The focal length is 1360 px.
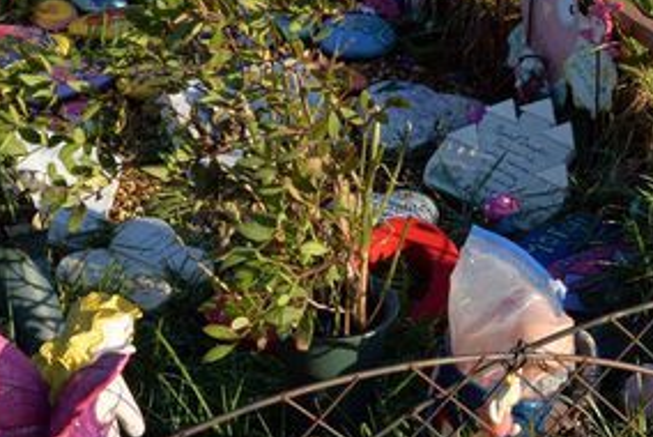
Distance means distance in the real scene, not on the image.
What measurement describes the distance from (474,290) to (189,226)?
117 cm

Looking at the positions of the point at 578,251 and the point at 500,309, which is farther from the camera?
the point at 578,251

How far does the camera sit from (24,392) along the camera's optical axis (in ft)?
8.25

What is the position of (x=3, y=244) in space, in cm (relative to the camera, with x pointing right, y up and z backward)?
(-77, -6, -323)

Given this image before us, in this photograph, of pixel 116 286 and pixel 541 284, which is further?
pixel 116 286

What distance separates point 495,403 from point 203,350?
0.89 metres

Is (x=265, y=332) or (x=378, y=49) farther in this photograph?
(x=378, y=49)

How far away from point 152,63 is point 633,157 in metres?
1.38

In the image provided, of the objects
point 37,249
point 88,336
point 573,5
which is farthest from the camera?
point 573,5

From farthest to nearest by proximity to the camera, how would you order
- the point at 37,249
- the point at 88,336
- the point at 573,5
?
the point at 573,5
the point at 37,249
the point at 88,336

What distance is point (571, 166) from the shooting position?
3803 millimetres

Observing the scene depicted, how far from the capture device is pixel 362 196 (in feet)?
9.36

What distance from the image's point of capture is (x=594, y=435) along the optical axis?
9.05 ft

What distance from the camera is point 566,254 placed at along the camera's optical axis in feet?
11.4

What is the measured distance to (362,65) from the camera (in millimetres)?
4509

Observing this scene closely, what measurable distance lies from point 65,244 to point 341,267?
111 centimetres

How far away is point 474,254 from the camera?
9.04 feet

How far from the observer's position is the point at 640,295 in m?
3.25

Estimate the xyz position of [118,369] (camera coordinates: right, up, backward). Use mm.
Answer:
(-371, -269, -2438)

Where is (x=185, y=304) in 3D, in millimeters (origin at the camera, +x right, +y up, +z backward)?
(-343, -209, -3308)

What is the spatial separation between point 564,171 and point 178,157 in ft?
4.03

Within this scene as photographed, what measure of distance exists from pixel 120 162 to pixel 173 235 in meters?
0.41

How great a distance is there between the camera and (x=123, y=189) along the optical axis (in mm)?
3884
